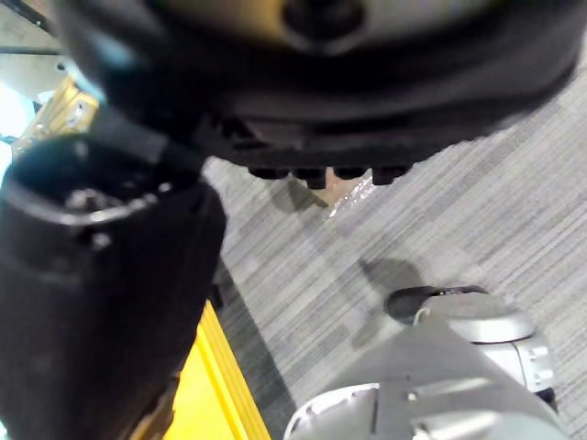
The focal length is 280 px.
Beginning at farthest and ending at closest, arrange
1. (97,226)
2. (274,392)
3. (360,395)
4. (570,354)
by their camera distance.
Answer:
(274,392) → (570,354) → (360,395) → (97,226)

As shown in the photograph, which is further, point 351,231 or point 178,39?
point 351,231

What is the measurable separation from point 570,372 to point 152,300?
0.672 meters

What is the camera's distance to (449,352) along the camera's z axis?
0.184 m

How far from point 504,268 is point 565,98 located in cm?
34.6

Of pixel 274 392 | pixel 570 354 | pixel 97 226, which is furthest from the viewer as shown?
pixel 274 392

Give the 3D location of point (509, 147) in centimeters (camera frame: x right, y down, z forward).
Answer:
(40.8, -15.4, 54.5)

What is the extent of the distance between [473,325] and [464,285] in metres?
0.328

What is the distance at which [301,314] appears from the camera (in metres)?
0.650

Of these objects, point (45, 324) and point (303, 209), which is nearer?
point (45, 324)

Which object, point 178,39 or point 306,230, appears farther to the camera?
point 306,230

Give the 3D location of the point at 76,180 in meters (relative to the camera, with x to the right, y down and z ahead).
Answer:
(-0.034, -0.007, 0.042)

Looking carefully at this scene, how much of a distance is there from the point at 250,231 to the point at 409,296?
41.7cm

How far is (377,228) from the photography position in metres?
0.615

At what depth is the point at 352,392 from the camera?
14.2cm

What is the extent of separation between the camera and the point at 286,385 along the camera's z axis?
0.635 meters

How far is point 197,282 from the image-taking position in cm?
6.2

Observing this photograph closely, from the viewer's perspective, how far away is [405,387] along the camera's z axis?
5.56 inches

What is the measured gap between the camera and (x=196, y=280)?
61 millimetres

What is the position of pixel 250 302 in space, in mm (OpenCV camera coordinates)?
(-126, 194, 708)

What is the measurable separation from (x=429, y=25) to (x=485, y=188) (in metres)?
0.616

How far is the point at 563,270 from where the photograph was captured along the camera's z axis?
0.484 m

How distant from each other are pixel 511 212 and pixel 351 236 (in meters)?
0.305
